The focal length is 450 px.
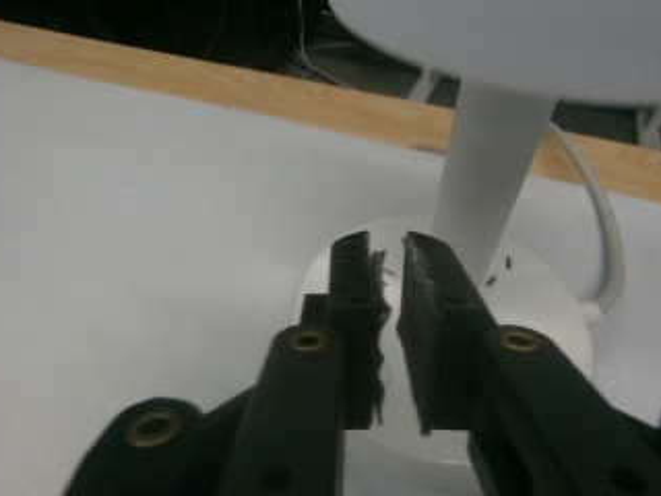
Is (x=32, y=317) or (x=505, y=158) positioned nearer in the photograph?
(x=505, y=158)

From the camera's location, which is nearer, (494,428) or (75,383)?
(494,428)

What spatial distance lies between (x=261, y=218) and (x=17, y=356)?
12.9 centimetres

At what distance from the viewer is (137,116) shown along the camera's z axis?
12.72 inches

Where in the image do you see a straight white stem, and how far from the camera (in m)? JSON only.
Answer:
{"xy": [486, 172], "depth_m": 0.115}

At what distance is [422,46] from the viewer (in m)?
0.070

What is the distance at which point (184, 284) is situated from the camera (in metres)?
0.221

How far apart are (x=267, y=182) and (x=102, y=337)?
126 millimetres

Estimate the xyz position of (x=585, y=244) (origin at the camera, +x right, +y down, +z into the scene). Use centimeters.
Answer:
(14.1, -0.2, 24.2)

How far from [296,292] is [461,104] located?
132mm

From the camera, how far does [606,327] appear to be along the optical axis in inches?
8.11

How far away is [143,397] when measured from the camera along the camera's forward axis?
18.1 centimetres

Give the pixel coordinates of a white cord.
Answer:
(610, 234)

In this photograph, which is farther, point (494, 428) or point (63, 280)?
point (63, 280)

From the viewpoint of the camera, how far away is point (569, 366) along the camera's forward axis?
0.064 m

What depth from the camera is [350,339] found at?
0.077 meters

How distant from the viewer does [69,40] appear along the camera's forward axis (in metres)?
0.451

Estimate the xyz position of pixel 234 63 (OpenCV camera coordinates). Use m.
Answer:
(-0.326, -0.630, 1.534)
